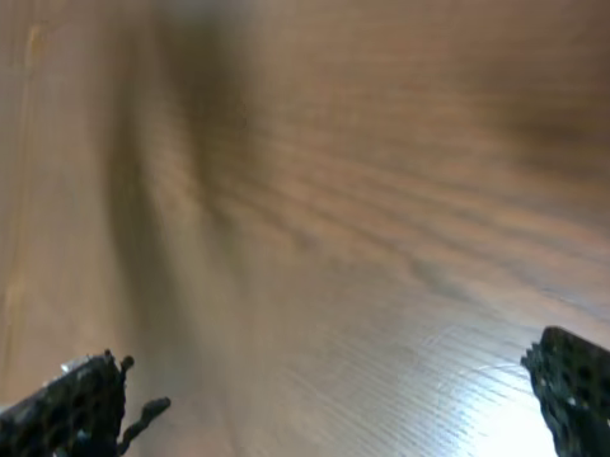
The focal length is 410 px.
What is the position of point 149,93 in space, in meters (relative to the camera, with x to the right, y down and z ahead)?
(-0.146, -0.128, 0.389)

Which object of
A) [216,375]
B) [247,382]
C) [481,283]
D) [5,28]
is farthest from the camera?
[5,28]

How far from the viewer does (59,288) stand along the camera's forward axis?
0.578 m

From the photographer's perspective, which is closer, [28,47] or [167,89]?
[167,89]

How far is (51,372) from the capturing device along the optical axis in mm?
596

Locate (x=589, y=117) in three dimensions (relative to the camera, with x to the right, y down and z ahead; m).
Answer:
(0.102, -0.040, 0.144)

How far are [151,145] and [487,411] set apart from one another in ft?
1.123

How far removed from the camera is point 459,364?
0.581ft

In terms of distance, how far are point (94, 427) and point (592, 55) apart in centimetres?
18.9

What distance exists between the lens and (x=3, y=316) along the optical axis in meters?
0.749

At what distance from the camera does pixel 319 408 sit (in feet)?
0.767

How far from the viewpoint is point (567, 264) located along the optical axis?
0.488 ft

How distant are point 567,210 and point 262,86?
19.6 centimetres

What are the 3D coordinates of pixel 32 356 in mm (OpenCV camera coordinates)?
(-439, 206, 668)

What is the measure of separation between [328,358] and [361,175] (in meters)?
0.102

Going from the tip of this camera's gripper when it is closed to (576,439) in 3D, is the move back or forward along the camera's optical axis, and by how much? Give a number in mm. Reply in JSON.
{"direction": "back", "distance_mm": 18}

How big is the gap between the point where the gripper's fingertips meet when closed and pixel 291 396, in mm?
169

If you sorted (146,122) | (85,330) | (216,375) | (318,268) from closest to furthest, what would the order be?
(318,268) < (216,375) < (146,122) < (85,330)

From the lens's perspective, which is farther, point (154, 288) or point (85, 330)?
point (85, 330)

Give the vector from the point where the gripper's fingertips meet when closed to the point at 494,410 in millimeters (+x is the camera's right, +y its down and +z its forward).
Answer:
(76, 40, 71)

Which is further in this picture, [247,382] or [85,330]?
[85,330]

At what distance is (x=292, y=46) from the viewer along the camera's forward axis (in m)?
0.252

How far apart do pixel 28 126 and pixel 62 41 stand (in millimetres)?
197

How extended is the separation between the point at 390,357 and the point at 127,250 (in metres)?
0.311

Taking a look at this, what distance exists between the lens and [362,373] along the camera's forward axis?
0.213 meters

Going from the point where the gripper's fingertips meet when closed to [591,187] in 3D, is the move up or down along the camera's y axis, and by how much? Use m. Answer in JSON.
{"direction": "up", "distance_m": 0.049}

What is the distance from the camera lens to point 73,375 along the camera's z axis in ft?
0.281
